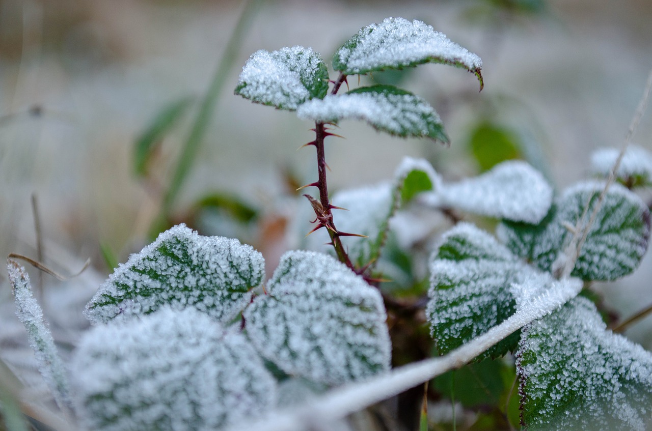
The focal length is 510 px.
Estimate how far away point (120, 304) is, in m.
0.125
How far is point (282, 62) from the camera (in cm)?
12.6
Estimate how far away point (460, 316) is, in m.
0.132
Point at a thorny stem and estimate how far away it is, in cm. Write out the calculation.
Position in the image: (322, 187)
Edges: (340, 74), (340, 261)
Span in pixels = 261 - 74 = 187 px
Real span ≈ 4.6 cm
Distance from the camera = focal length * real span / span in pixels = 510 * 4.6 / 187 = 12.5 cm
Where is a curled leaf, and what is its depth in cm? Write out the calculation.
Position in the image: (402, 49)
Edges: (335, 51), (479, 56)
Span in pixels = sqrt((479 - 335)^2 + (56 - 51)^2) = 144 px
Real span ≈ 3.4 cm
Distance from the camera = focal length * real span / span in pixels = 510 * 3.4 / 144 = 12.0 cm
